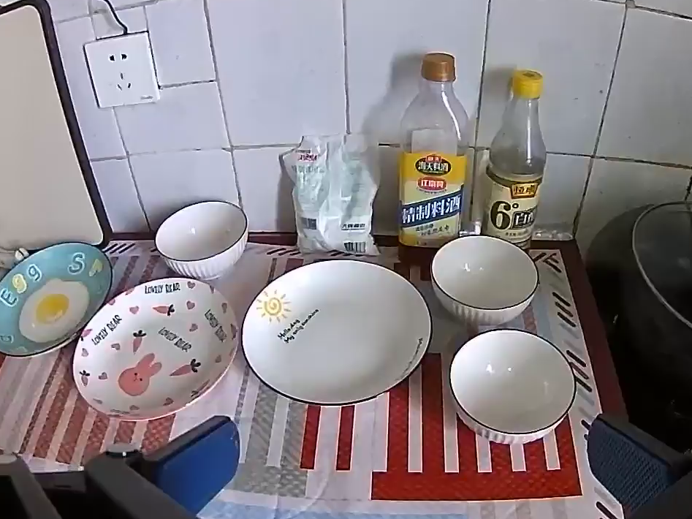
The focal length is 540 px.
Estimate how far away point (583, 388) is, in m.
0.551
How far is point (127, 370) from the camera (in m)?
0.539
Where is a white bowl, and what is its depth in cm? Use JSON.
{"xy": [511, 383], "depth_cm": 51.2}
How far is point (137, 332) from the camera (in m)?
0.575
